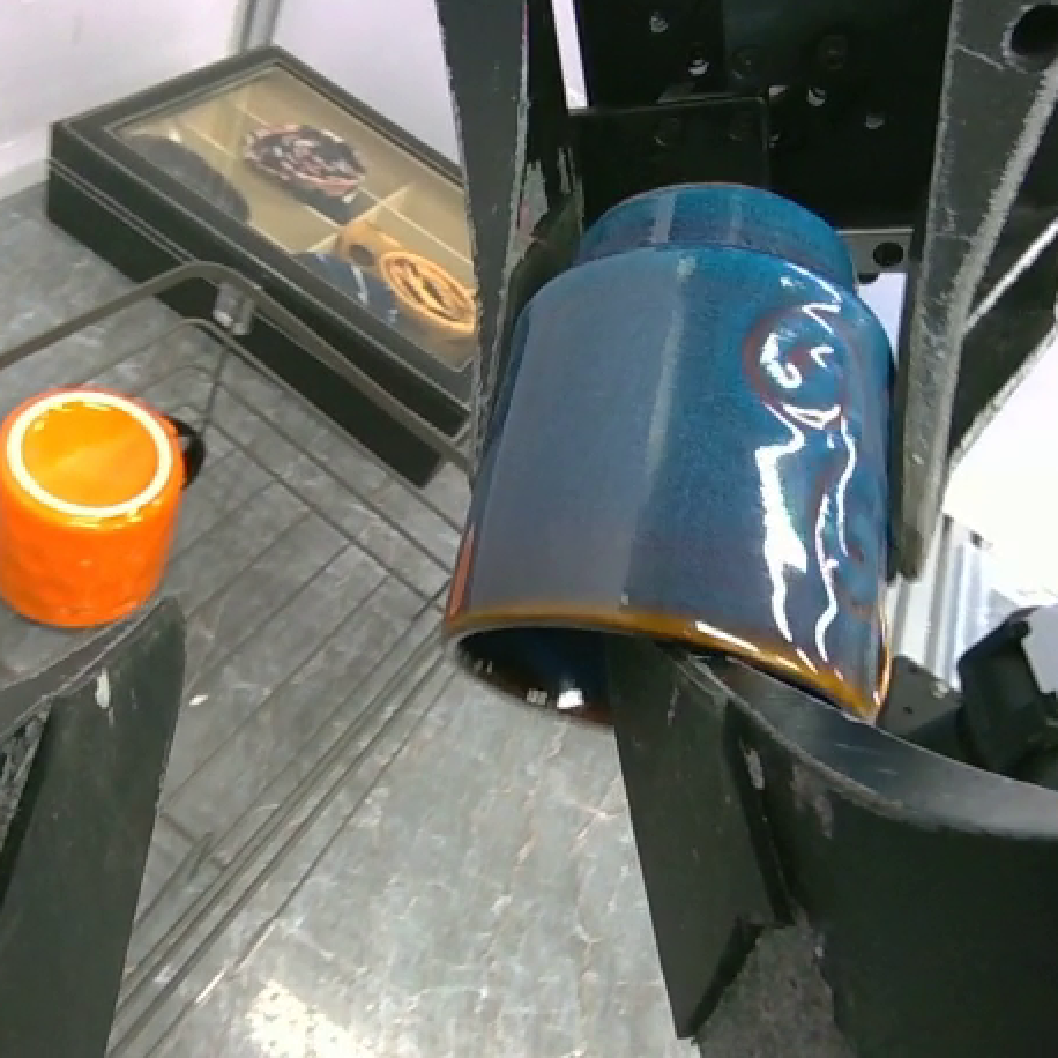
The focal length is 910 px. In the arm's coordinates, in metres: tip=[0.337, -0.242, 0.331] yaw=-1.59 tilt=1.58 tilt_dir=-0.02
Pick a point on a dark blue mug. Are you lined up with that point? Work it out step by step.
Dark blue mug: at (680, 481)
Going straight down, the gripper lands at: (184, 1015)
Error right in the picture ~ 0.027 m
Error up in the picture ~ -0.002 m
Picture right, in the arm's axes = (cos(yaw), sin(yaw)) = (cos(-1.59), sin(-1.59)) = (-0.019, -1.000)
Picture up, in the arm's axes = (-sin(yaw), cos(yaw)) = (1.000, -0.019)
Move = error right * picture right + error up * picture up = 0.027 * (-0.019, -1.000) + (-0.002) * (1.000, -0.019) = (-0.003, -0.027) m
Goal = tip + move = (0.337, -0.242) + (-0.003, -0.027) = (0.334, -0.269) m
Length of the move = sqrt((-0.003)**2 + (-0.027)**2) = 0.027 m
Lined up (within 0.02 m)? 0.027 >= 0.02, so no
